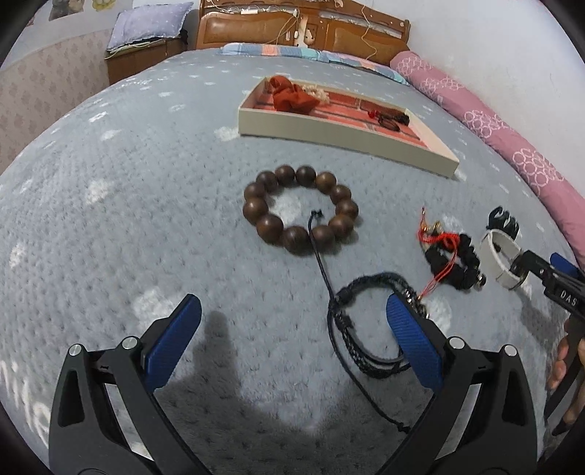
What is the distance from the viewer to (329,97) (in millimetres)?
418

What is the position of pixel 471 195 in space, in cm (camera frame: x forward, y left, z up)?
(27.5, -28.6, 6.0)

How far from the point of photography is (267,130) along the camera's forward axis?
25.9cm

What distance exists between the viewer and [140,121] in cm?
27.4

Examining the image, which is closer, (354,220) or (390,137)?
(354,220)

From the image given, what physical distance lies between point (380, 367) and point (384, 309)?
0.135 feet

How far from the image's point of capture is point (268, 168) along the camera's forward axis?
221 mm

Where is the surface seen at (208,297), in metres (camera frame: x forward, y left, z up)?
(0.127, 0.051, -0.040)

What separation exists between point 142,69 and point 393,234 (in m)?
1.944

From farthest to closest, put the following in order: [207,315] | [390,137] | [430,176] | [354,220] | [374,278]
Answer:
1. [430,176]
2. [390,137]
3. [354,220]
4. [374,278]
5. [207,315]

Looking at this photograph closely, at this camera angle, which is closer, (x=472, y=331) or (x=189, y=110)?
(x=472, y=331)

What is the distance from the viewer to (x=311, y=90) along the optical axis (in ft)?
1.286

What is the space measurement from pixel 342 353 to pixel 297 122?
243 mm

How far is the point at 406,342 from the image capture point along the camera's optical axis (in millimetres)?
86

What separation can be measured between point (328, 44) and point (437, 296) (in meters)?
1.923

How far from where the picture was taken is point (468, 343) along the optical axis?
11.8 cm

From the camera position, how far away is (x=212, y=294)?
12.9 centimetres
